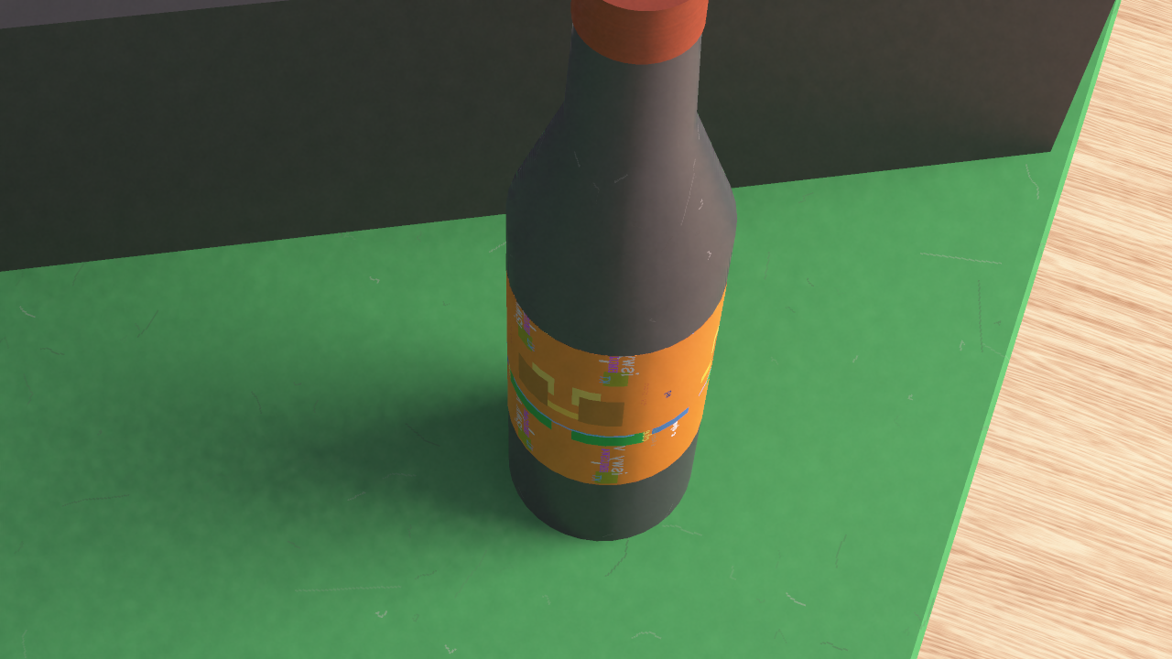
Q1. For the bottle at pixel (616, 275) and the surface at (82, 29), which is farther from the camera?
A1. As for the bottle at pixel (616, 275) and the surface at (82, 29), the farther away is the surface at (82, 29).

Q2. Give the 3D distance separating the bottle at pixel (616, 275) and the surface at (689, 502).
A2. The 3D distance between the bottle at pixel (616, 275) and the surface at (689, 502) comes to 15.1 cm.

Q3. Work out how far the surface at (1109, 651) is from the camera's viewpoint.
A3. The estimated depth of the surface at (1109, 651) from the camera is 125.5 cm.

Q4. How far back from the lens is the surface at (780, 462)?
A4. Looking through the camera, the surface at (780, 462) is about 56.8 cm away.

